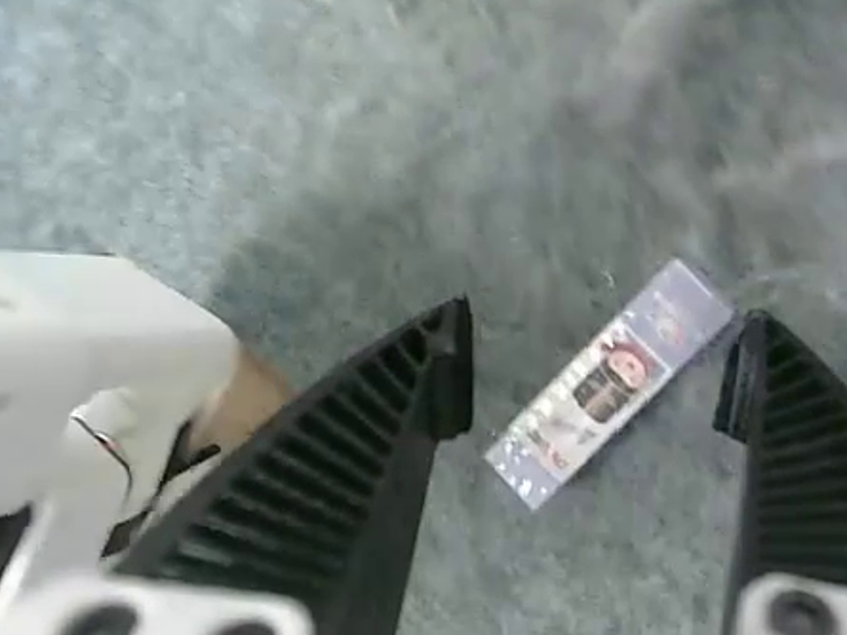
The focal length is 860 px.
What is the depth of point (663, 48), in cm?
19.8
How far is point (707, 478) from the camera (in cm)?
18.5
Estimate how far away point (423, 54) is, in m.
0.22
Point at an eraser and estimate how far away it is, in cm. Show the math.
Pixel: (670, 320)
Edge pixels: (508, 482), (707, 283)
Size in the image = sqrt((707 - 508)**2 + (482 - 283)**2) = 281 px
Actual size ~ 6.3 cm
Distance = focal length * actual size / size in the image = 860 * 6.3 / 281 = 19.3 cm
